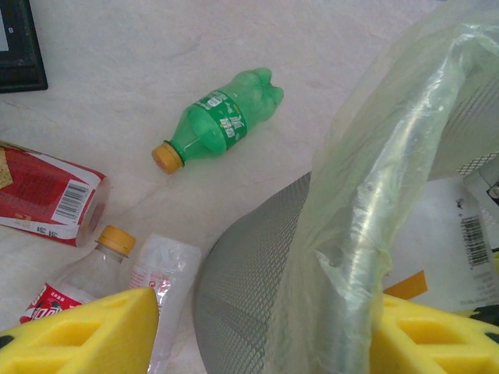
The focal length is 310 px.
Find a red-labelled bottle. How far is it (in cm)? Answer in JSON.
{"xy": [50, 195], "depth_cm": 23.7}
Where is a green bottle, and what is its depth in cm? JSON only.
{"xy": [221, 121], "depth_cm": 30.6}
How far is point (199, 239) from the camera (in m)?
0.330
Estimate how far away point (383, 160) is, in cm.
6.6
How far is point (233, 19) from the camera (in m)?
0.414
